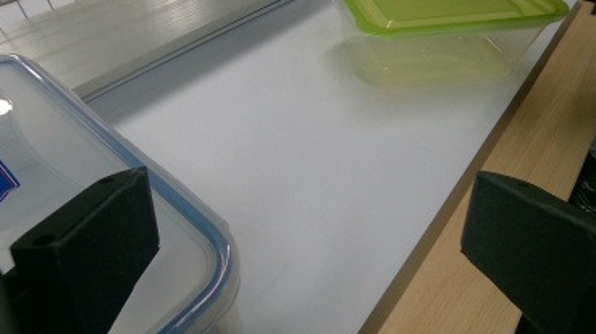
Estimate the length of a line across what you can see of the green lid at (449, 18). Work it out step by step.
Real size ≈ 14.2 cm
Opposite edges: (354, 18), (559, 18)
Apparent size = 559 - 354 = 205 px
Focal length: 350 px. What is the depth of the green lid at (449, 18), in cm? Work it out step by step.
Distance from the camera = focal length * real size / apparent size = 350 * 14.2 / 205 = 24.2 cm
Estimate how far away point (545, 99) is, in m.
0.284
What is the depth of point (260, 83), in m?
0.281
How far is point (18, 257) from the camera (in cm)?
6.1
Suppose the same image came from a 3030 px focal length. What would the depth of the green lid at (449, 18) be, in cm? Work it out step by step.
Distance from the camera = focal length * real size / apparent size = 3030 * 14.2 / 205 = 209.9 cm
